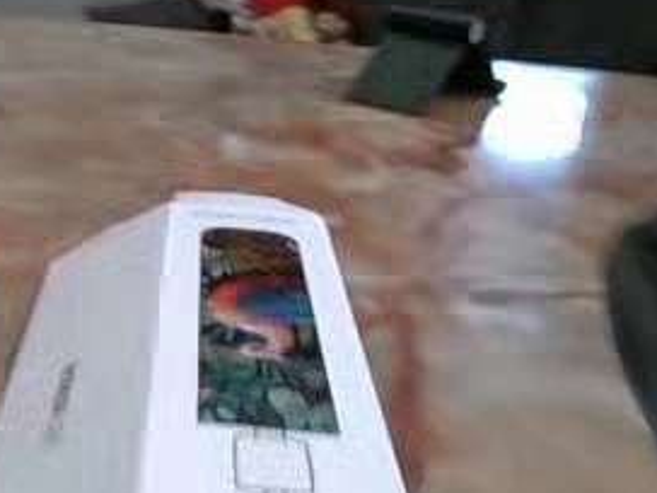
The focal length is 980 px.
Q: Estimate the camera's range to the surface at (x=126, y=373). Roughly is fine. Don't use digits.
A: Twenty-five centimetres
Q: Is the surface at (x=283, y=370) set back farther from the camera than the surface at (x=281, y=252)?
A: No
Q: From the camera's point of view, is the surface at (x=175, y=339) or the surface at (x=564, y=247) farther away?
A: The surface at (x=564, y=247)
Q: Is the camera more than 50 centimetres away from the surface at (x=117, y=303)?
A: No
